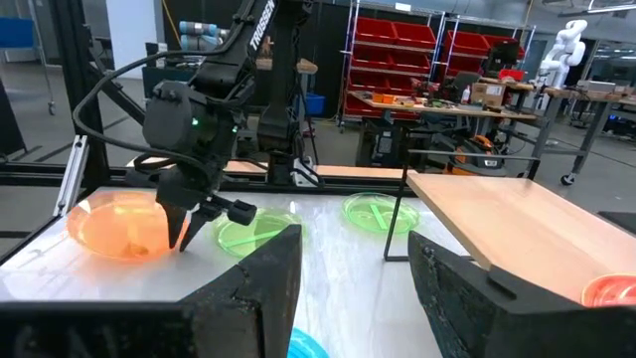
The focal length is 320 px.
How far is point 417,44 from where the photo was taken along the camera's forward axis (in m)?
3.509

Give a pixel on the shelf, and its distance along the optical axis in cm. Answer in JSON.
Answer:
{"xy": [507, 224], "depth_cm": 32.5}

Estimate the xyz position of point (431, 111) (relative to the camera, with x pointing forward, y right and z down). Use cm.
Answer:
(281.4, 98.9, -59.7)

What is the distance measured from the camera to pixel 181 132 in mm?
343

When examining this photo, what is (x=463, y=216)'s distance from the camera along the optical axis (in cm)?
33.3

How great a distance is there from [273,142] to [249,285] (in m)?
0.566

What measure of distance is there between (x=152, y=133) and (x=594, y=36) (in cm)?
575.4

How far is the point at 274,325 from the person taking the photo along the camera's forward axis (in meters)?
0.072

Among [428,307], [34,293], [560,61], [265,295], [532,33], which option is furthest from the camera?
[532,33]

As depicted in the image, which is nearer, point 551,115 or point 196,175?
point 196,175

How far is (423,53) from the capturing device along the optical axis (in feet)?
11.679

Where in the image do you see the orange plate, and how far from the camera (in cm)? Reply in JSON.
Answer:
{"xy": [119, 224], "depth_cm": 47.7}

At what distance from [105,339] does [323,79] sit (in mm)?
3818

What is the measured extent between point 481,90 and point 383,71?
1030mm

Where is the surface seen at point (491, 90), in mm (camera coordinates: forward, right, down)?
(3163, 1706, -880)

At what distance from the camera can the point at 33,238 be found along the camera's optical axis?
1.474 feet

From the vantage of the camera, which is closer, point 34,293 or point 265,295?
point 265,295

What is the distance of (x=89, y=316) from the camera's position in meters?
0.036

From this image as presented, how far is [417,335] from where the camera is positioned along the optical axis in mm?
369
